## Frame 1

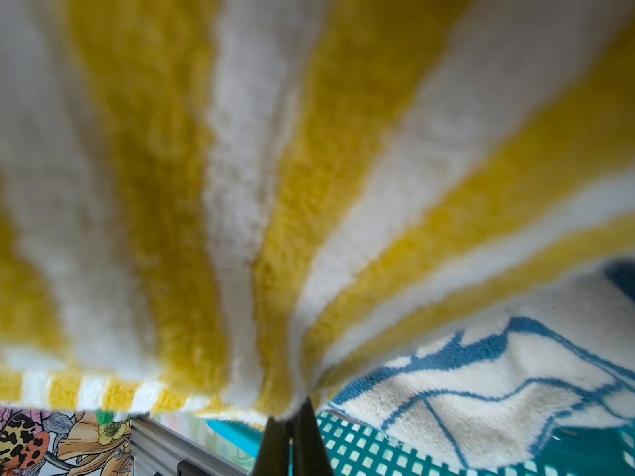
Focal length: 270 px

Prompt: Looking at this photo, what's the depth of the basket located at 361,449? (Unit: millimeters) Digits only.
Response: 206

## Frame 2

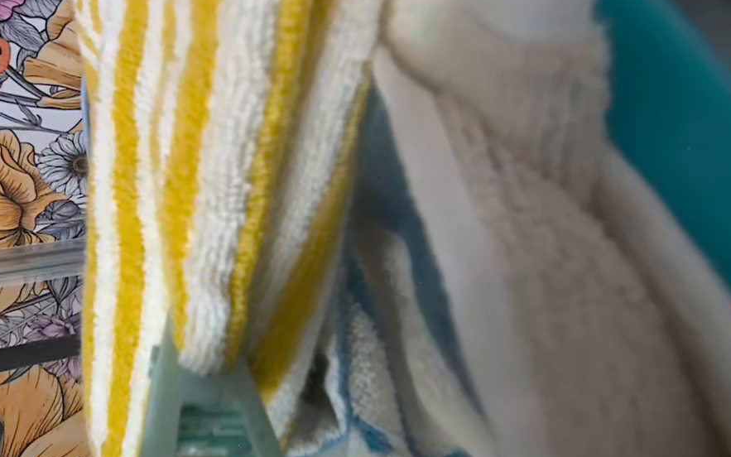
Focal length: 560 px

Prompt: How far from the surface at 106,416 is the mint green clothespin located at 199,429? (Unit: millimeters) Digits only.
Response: 69

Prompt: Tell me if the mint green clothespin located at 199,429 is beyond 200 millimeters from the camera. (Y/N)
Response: N

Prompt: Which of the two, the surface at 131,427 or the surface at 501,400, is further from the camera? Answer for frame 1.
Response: surface at 131,427

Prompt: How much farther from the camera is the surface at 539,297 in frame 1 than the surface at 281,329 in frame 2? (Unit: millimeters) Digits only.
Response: 38

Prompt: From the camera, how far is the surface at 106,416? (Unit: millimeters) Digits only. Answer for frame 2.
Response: 150

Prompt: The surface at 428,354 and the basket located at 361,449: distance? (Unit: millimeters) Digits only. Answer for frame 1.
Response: 103

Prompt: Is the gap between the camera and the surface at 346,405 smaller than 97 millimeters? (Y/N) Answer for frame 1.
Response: N

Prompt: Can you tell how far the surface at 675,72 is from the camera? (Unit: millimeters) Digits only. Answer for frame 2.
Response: 71

